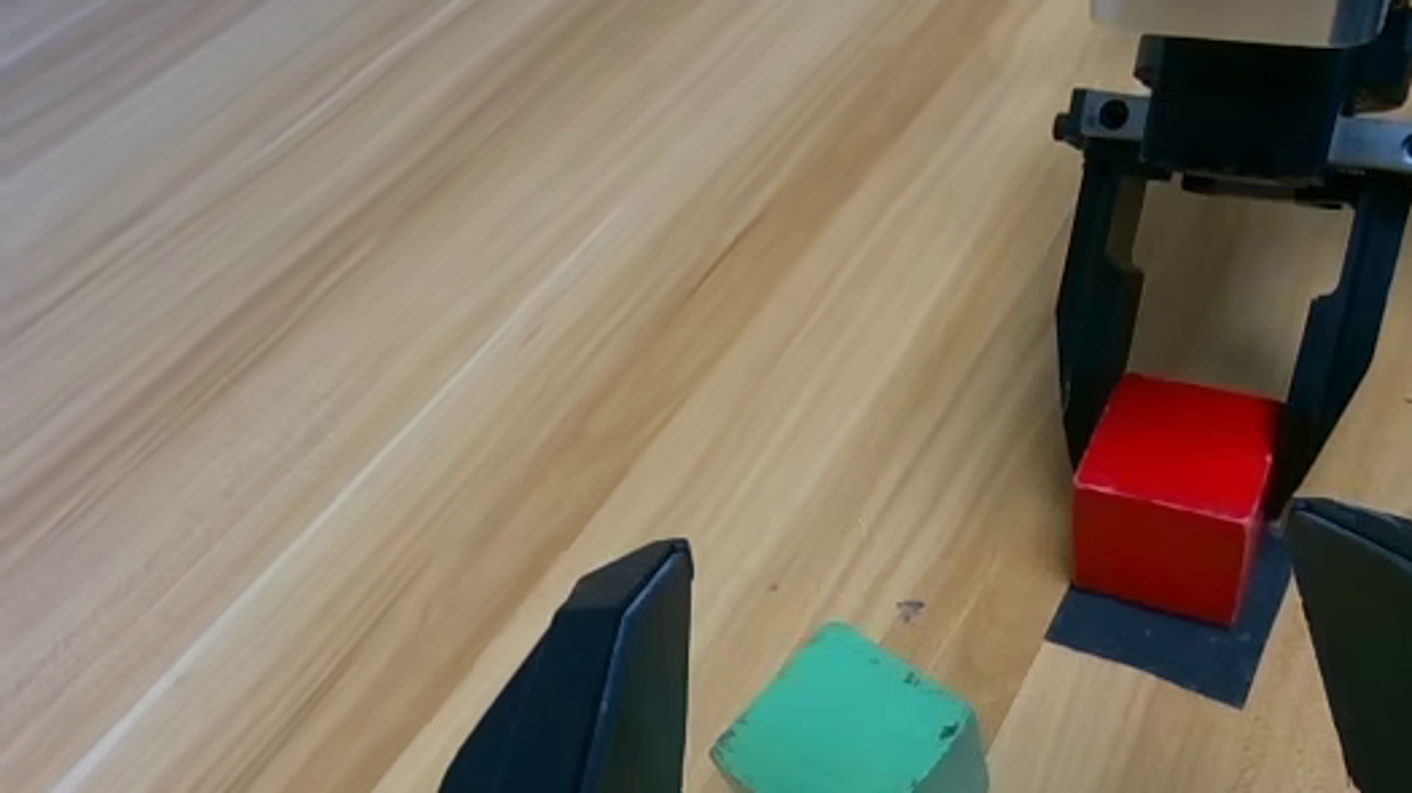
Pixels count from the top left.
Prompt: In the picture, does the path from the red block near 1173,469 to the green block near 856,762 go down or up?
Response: down

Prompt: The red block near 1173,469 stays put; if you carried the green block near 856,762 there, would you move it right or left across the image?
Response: right

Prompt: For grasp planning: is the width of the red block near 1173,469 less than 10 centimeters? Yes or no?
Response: yes

